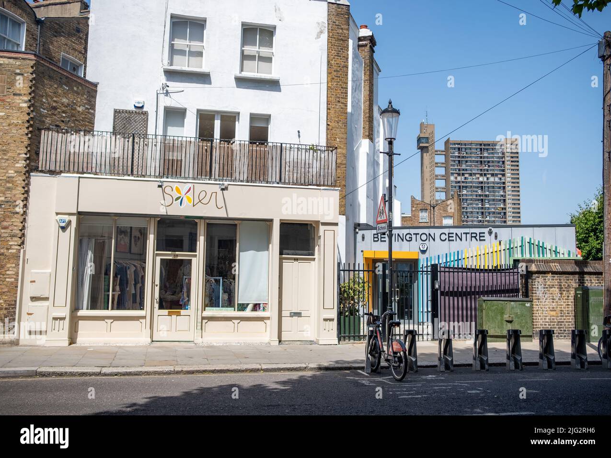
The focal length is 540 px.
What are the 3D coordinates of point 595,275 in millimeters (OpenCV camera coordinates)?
(9476, 1511, 17759)

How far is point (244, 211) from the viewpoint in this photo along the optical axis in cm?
1500

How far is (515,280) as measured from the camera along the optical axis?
58.5ft

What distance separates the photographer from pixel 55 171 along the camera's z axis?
14.4 m

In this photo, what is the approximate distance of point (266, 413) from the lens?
23.8 ft

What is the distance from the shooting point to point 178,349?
13583 mm

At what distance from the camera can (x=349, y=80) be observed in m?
23.4

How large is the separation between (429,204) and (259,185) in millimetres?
52490

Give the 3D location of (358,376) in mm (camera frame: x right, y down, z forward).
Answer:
(1057, 2937, 10816)

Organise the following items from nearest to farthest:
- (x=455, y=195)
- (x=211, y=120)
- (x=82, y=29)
(x=211, y=120) → (x=82, y=29) → (x=455, y=195)

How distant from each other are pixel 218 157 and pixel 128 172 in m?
2.52

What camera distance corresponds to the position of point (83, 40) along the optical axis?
67.9 feet

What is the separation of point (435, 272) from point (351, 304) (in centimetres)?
286

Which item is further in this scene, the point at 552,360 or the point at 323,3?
the point at 323,3

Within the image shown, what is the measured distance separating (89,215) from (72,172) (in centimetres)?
128

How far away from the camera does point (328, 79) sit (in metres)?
18.4

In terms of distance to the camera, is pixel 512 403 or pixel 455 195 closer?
pixel 512 403

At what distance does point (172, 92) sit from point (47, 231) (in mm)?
5889

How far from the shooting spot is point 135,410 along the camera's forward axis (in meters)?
7.33

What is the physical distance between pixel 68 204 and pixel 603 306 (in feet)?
51.9

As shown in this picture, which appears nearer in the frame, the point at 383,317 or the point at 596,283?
the point at 383,317

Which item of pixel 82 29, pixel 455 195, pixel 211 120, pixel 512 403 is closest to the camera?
pixel 512 403

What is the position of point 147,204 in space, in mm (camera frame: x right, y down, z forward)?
(-4199, -643, 14478)
